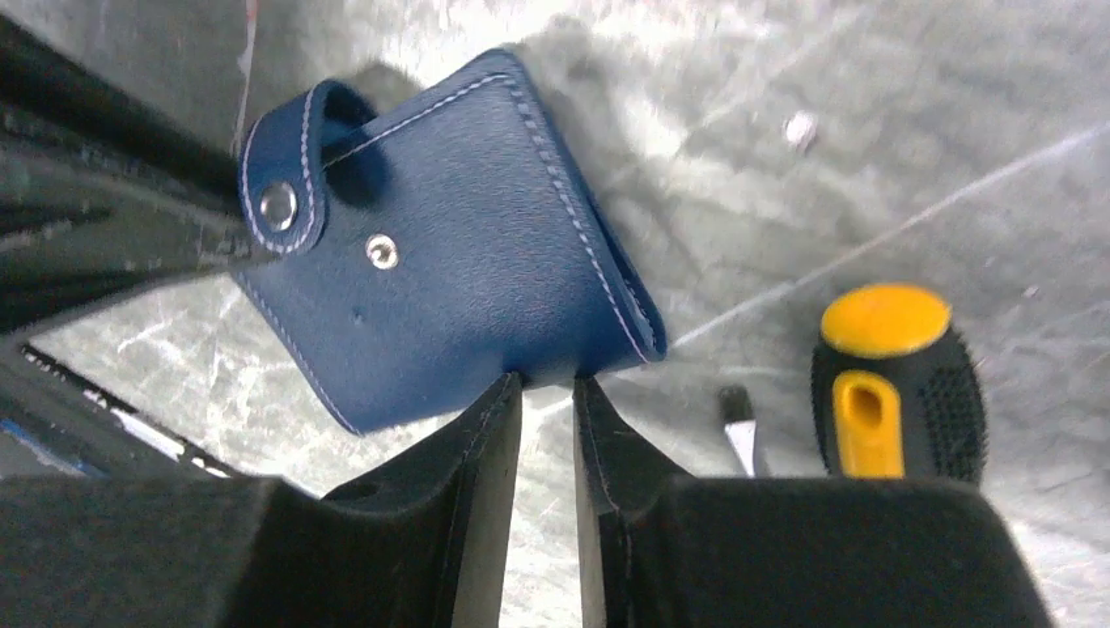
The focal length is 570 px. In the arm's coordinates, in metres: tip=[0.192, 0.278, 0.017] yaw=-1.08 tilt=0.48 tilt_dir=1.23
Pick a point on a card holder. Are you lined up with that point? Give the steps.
Card holder: at (452, 278)
Where the gripper would land: (543, 382)
Error right in the image: about -0.022 m
Error up in the image: about 0.030 m
Image right, in the arm's axes = (cos(yaw), sin(yaw)) = (cos(-1.08), sin(-1.08)) = (0.471, -0.882)
Image up, in the arm's axes = (-sin(yaw), cos(yaw)) = (0.882, 0.471)
Move = error right * image right + error up * image up = -0.022 * (0.471, -0.882) + 0.030 * (0.882, 0.471) = (0.016, 0.034) m
Target = tip + move = (0.192, 0.278) + (0.016, 0.034) = (0.208, 0.312) m
Length of the move = sqrt(0.016^2 + 0.034^2) = 0.038 m
Lined up (within 0.02 m)? 0.038 >= 0.02, so no
